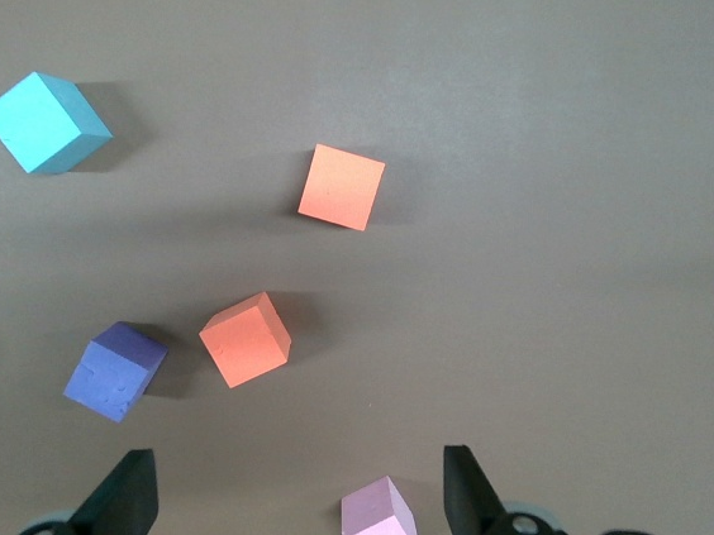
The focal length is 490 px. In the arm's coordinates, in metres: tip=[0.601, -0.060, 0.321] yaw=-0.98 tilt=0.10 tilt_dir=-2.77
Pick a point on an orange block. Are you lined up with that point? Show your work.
Orange block: at (343, 178)
Going straight down, the gripper lands at: (325, 266)
Error right in the image ≈ 0.019 m
Error up in the image ≈ 0.085 m
Image right, in the arm's axes = (cos(yaw), sin(yaw)) = (cos(-0.98), sin(-0.98)) = (0.557, -0.830)
Image up, in the arm's axes = (-sin(yaw), cos(yaw)) = (0.830, 0.557)
Move = error right × image right + error up × image up = 0.019 × (0.557, -0.830) + 0.085 × (0.830, 0.557) = (0.081, 0.032) m
New position = tip + move = (0.601, -0.060) + (0.081, 0.032) = (0.682, -0.028) m
Distance to move = √(0.081² + 0.032²) = 0.087 m
Lined up (within 0.02 m)? 0.087 ≥ 0.02, so no
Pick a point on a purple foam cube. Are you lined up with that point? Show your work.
Purple foam cube: at (379, 533)
Going straight down, the gripper lands at: (325, 266)
Error right in the image ≈ 0.049 m
Error up in the image ≈ -0.256 m
Image right, in the arm's axes = (cos(yaw), sin(yaw)) = (cos(-0.98), sin(-0.98)) = (0.557, -0.830)
Image up, in the arm's axes = (-sin(yaw), cos(yaw)) = (0.830, 0.557)
Move = error right × image right + error up × image up = 0.049 × (0.557, -0.830) + (-0.256) × (0.830, 0.557) = (-0.185, -0.183) m
New position = tip + move = (0.601, -0.060) + (-0.185, -0.183) = (0.416, -0.243) m
Distance to move = √((-0.185)² + (-0.183)²) = 0.260 m
Lined up (within 0.02 m)? 0.260 ≥ 0.02, so no
